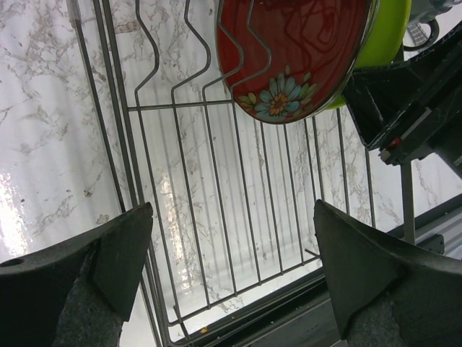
Please tell me the depth of the red flowered plate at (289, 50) as seen from the camera. A rough figure will do. Say it as you would aloud.
Two hundred twenty-five millimetres
Gripper needs to go left or right to reach the red flowered plate?
Right
